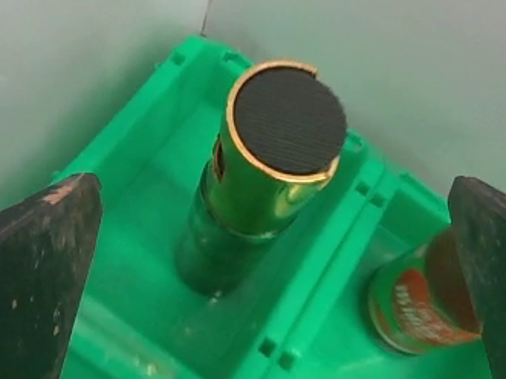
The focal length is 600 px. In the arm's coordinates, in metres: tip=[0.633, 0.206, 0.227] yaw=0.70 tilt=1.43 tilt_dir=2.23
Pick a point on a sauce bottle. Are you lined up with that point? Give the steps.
Sauce bottle: pixel (415, 304)
Spot straight below the gripper: (169, 340)
Gap right in the picture ≈ 0.107 m
Gap up in the picture ≈ 0.011 m
Picture right, in the arm's axes = (cos(yaw), sin(yaw)) = (cos(0.70), sin(0.70)) = (0.765, 0.644)
Picture up, in the arm's axes = (-sin(yaw), cos(yaw)) = (-0.644, 0.765)
Move = gap right × picture right + gap up × picture up = 0.107 × (0.765, 0.644) + 0.011 × (-0.644, 0.765) = (0.075, 0.077) m
Target = tip + move = (0.633, 0.206) + (0.075, 0.077) = (0.708, 0.283) m
Length of the move = √(0.075² + 0.077²) = 0.107 m
Lined up (within 0.02 m)? 0.107 ≥ 0.02, so no
